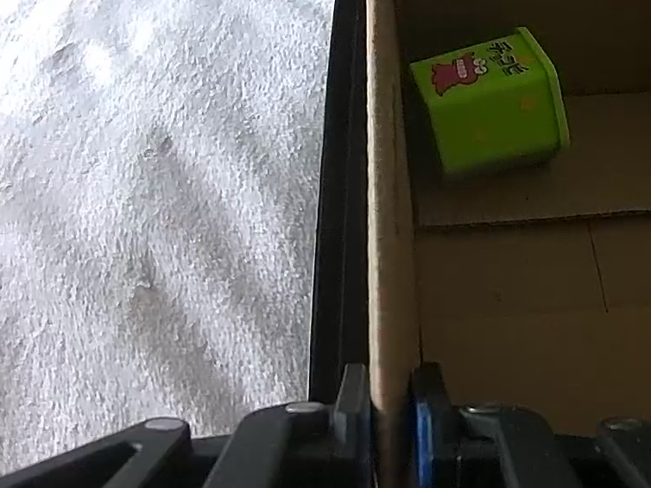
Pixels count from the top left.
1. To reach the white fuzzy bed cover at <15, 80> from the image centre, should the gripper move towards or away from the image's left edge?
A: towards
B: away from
A
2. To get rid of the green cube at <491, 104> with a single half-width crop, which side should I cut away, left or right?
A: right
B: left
A
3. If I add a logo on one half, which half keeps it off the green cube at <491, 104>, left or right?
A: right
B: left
B
